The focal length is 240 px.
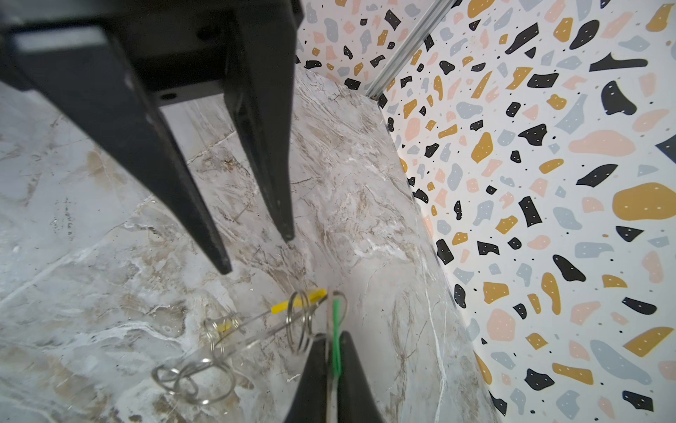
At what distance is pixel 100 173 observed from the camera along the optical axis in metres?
0.270

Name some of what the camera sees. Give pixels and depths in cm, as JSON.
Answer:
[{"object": "key", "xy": [336, 351], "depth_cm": 8.1}]

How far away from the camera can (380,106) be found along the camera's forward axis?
0.808m

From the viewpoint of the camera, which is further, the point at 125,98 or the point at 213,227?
the point at 213,227

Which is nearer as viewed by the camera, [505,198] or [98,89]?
[98,89]

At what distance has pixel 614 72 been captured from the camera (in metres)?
0.390

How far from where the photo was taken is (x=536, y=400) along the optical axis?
436mm

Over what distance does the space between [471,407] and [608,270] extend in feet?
1.025

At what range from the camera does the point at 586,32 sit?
1.372 feet

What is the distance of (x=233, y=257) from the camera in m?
0.311

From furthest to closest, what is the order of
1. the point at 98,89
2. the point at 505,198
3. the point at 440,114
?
the point at 440,114, the point at 505,198, the point at 98,89

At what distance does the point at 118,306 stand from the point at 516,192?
25.61 inches

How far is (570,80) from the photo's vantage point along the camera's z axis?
1.413ft

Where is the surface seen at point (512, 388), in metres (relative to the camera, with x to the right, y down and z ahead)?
(0.355, 0.329, 0.465)

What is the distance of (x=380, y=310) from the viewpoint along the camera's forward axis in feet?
1.328

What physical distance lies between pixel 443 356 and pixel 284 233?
1.540 feet

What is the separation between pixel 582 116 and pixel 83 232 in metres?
0.737

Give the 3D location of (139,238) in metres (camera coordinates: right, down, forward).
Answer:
(-0.215, 0.030, 0.264)
